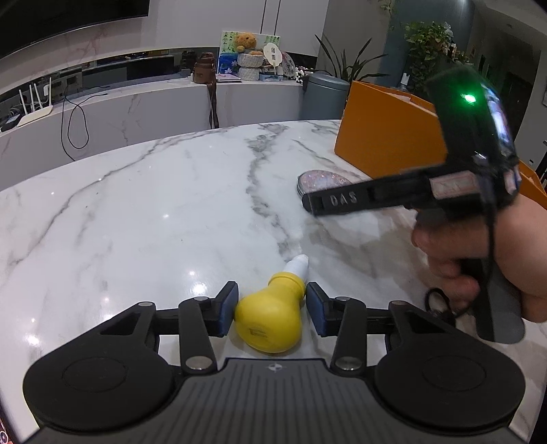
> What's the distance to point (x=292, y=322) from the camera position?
12.0 centimetres
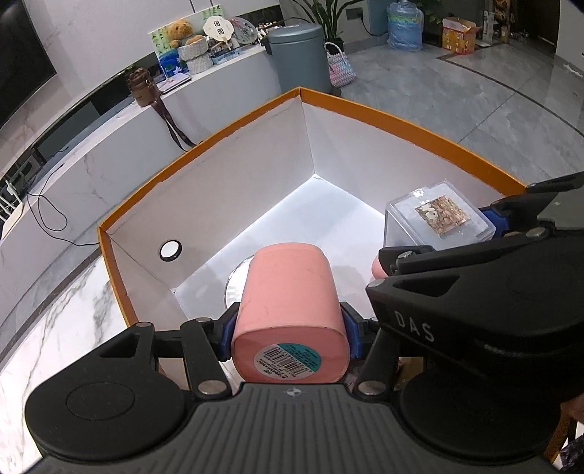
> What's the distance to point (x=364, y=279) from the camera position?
23.4 centimetres
